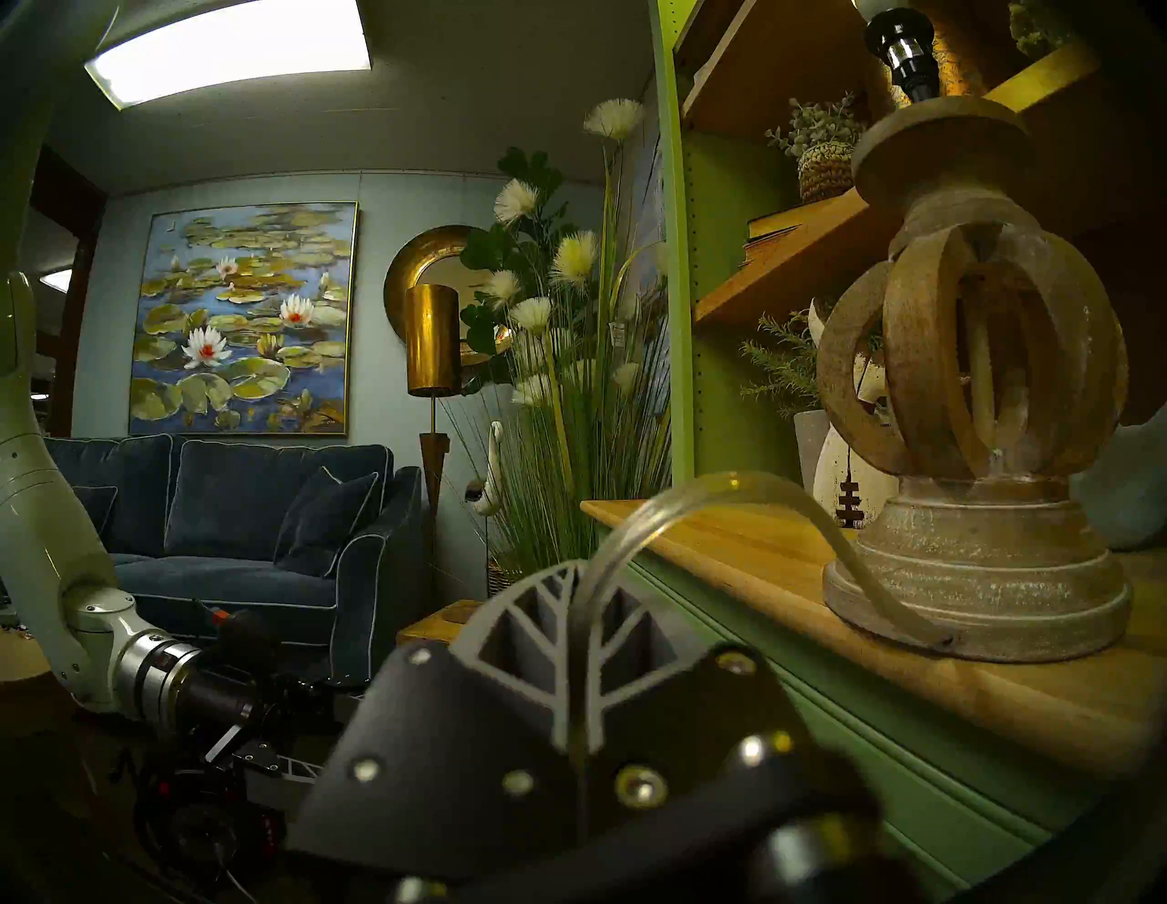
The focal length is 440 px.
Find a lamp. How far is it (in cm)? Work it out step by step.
Location: (431, 305)
Edges: (430, 284), (437, 505)
Size in pixels = √((437 − 430)² + (505 − 284)²) = 221 px
Real size ≈ 89.0 cm
Depth = focal length × real size / size in pixels = 440 × 89.0 / 221 = 177.2 cm
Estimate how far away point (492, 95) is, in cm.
181.6
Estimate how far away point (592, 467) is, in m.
1.143
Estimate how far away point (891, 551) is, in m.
0.164
